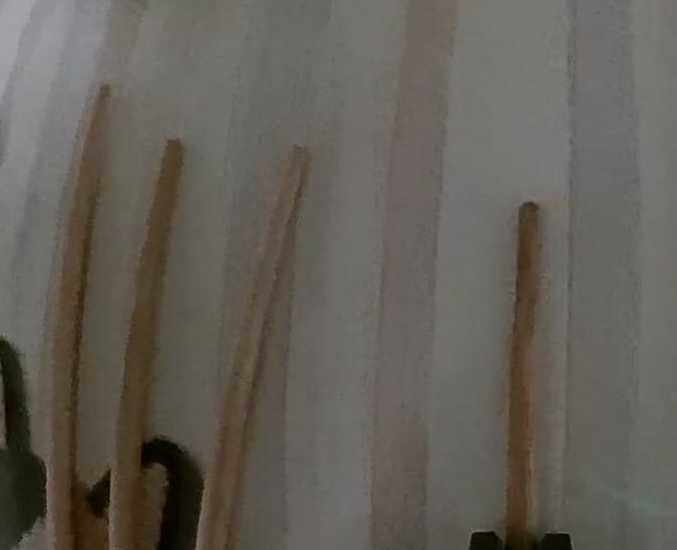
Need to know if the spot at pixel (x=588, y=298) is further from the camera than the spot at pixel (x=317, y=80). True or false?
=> false
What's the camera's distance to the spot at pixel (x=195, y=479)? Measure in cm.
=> 12.5
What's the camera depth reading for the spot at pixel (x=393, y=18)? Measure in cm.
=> 12.8
